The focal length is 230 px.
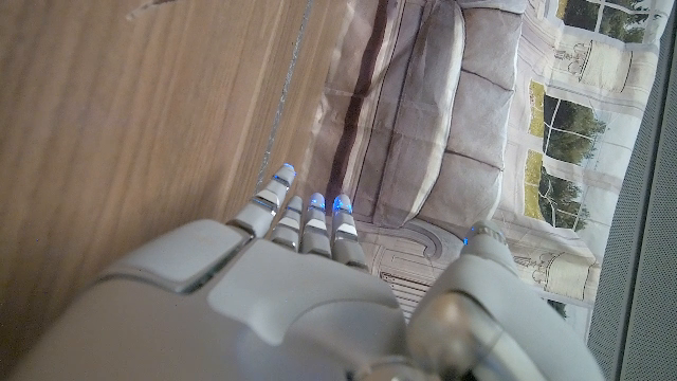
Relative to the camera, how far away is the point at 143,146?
0.122 m

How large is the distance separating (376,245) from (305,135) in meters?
0.291

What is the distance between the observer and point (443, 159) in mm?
525

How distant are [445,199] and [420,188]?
0.064 m

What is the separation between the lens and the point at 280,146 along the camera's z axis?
359 millimetres

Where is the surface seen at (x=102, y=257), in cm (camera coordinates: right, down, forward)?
(-11.9, 2.7, 11.6)

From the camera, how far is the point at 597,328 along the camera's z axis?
44.00 inches

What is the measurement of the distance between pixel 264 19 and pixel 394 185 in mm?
387

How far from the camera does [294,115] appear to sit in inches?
15.43

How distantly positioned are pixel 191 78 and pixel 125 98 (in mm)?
45

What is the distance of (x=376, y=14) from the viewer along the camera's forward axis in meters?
0.609

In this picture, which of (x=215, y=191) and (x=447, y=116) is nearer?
(x=215, y=191)

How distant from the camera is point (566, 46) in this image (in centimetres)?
64.4

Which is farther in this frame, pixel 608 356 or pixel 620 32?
pixel 608 356

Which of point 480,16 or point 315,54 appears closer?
point 315,54

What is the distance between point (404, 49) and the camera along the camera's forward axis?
59.4cm

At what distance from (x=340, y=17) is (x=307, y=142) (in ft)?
0.931

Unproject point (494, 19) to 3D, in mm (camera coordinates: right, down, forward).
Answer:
(370, -405, 574)

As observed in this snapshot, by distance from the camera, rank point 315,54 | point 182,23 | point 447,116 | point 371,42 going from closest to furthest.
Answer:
point 182,23 → point 315,54 → point 447,116 → point 371,42

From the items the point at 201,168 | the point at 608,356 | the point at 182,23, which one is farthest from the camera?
the point at 608,356

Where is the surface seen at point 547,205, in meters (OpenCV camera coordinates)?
(0.517, 0.016, 0.594)

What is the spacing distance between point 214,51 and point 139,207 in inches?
4.03

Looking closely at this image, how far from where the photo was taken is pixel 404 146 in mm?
533
